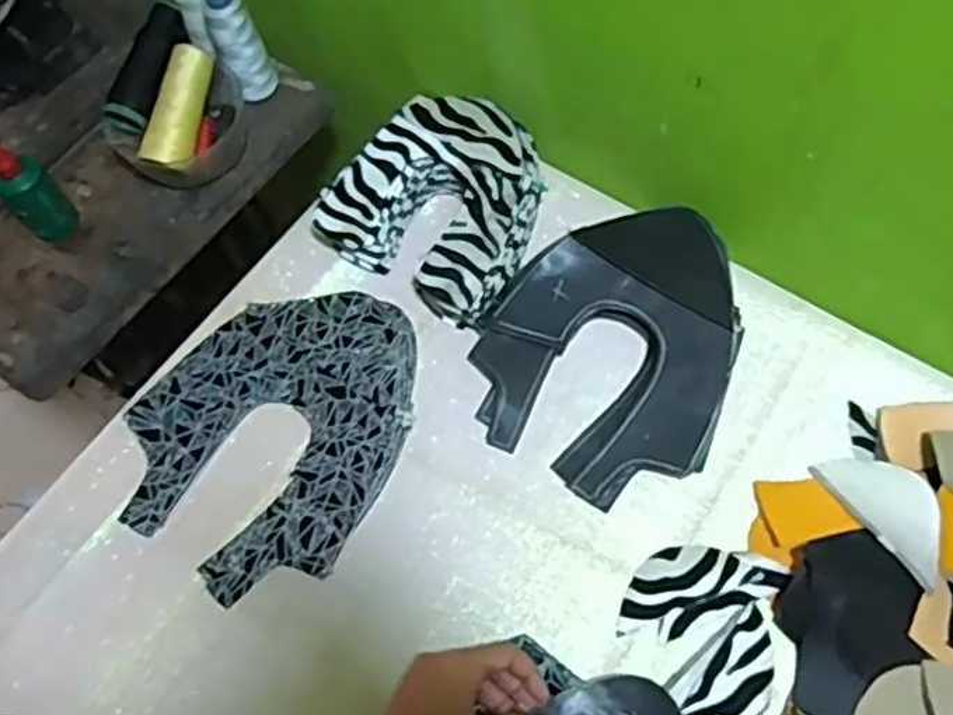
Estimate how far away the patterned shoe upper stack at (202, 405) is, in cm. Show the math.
Opposite edges: (249, 305), (247, 592)
Actual span: about 22.0 cm
Span in the image = sqrt((249 - 247)^2 + (592 - 305)^2) = 287 px
Focal length: about 850 px
Depth = focal length * actual span / span in the image = 850 * 22.0 / 287 = 65.2 cm
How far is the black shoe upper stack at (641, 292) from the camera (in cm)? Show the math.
Opposite edges: (606, 220), (605, 512)
Actual span: about 22.4 cm
Span in the image = sqrt((606 - 605)^2 + (512 - 220)^2) = 292 px
Depth = focal length * actual span / span in the image = 850 * 22.4 / 292 = 65.2 cm
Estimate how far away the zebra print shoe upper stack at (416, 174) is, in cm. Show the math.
Opposite edges: (493, 103), (375, 275)
Actual span: about 17.5 cm
Span in the image = sqrt((493 - 375)^2 + (275 - 103)^2) = 209 px
Depth = focal length * actual span / span in the image = 850 * 17.5 / 209 = 71.2 cm
